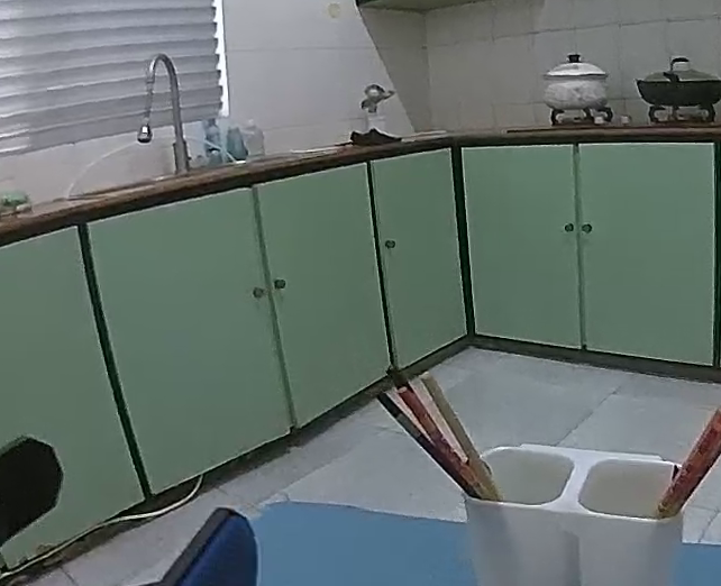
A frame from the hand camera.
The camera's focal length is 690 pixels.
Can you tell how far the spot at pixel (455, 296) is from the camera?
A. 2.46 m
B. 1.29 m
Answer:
A
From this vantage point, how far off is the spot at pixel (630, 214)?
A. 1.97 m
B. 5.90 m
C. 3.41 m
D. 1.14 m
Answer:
A
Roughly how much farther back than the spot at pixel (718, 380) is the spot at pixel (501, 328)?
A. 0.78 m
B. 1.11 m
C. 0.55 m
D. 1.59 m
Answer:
C
